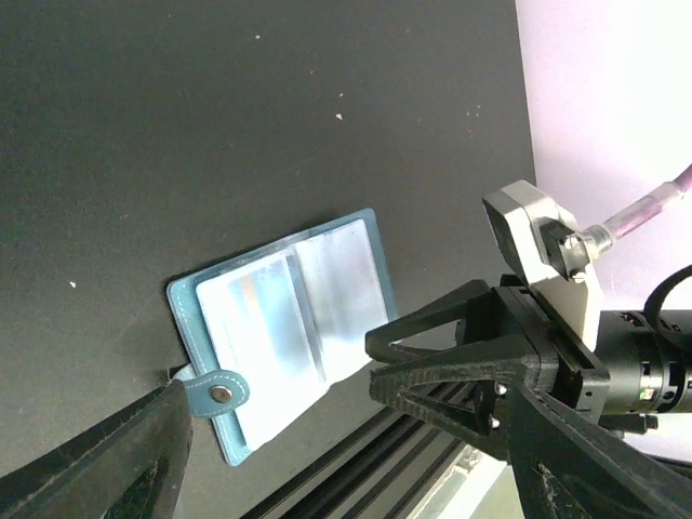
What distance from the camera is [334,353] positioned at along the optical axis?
27.7 cm

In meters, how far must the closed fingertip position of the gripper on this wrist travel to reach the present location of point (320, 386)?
0.177

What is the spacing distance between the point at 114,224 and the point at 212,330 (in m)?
0.066

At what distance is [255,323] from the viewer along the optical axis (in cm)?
22.9

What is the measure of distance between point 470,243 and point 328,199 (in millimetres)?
239

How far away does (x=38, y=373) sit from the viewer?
161mm

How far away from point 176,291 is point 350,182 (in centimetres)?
16.1

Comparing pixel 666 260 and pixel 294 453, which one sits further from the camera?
pixel 666 260

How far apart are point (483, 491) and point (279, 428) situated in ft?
1.092

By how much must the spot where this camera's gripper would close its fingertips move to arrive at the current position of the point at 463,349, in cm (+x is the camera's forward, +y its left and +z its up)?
(11.2, -5.6, -0.9)

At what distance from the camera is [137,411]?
3.07 inches

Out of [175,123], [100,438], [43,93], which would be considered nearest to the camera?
[100,438]

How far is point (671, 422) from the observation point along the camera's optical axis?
0.696m

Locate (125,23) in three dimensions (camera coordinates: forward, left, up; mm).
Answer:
(195, 103, 111)

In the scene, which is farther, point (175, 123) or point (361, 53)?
point (361, 53)

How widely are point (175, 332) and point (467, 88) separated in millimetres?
442

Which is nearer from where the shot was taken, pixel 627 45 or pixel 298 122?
pixel 298 122

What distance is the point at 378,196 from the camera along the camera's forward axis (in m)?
0.345

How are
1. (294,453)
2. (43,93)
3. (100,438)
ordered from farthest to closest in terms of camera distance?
(294,453) > (43,93) > (100,438)

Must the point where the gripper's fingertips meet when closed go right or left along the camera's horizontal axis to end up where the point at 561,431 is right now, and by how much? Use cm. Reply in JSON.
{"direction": "right", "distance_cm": 3.7}

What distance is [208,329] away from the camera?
0.689 feet

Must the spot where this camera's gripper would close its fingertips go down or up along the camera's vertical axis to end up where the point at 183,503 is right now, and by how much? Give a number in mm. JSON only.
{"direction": "down", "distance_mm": 83}

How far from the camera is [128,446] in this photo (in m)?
0.071

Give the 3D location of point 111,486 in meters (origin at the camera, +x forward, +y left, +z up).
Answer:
(0.067, 0.038, -0.036)

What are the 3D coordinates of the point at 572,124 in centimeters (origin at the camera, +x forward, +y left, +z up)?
(71.2, -38.2, 23.4)

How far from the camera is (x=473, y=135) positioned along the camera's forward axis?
0.502 meters

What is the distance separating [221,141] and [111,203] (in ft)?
0.231
